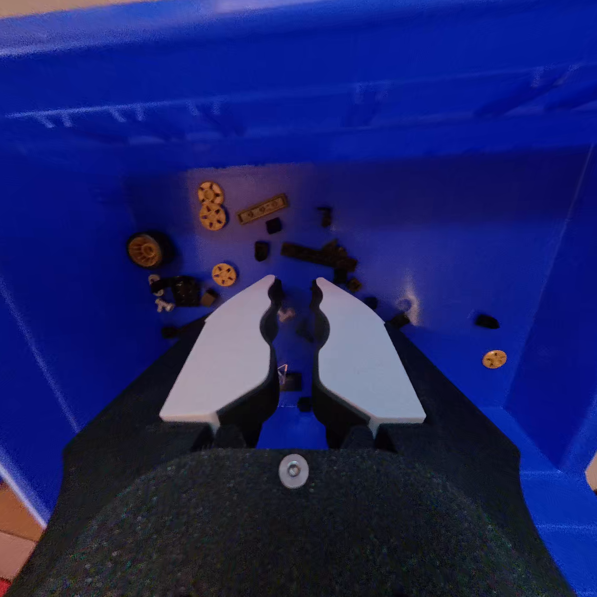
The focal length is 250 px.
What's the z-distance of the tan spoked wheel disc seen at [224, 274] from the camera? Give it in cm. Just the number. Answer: 16.6
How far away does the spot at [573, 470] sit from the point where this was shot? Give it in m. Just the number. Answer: 0.155
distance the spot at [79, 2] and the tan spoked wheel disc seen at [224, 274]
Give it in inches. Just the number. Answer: 5.9
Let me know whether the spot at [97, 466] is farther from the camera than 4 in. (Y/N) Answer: N
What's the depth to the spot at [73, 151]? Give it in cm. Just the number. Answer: 10.6
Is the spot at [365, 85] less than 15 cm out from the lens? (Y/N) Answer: Y
